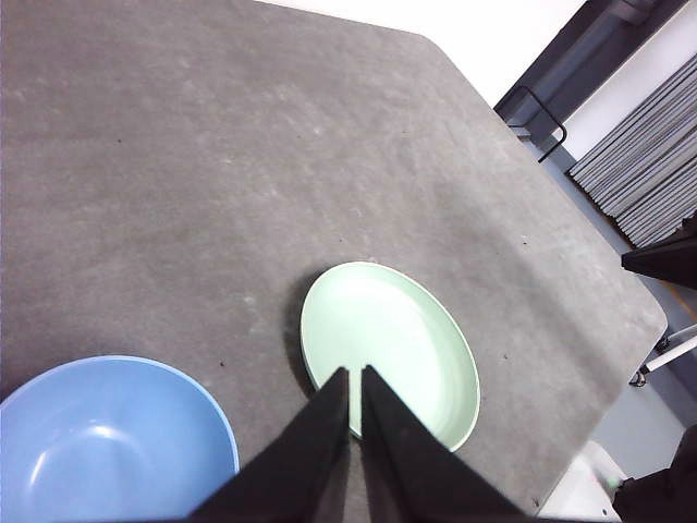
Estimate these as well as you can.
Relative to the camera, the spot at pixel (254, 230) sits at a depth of 19.6 inches.
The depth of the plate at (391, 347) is 19.5 inches.
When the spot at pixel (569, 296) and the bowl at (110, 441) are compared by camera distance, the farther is the spot at pixel (569, 296).
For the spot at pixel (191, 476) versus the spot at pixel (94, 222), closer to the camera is the spot at pixel (191, 476).
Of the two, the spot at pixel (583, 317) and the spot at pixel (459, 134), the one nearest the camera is the spot at pixel (583, 317).
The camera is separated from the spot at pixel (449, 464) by 3.1 inches.
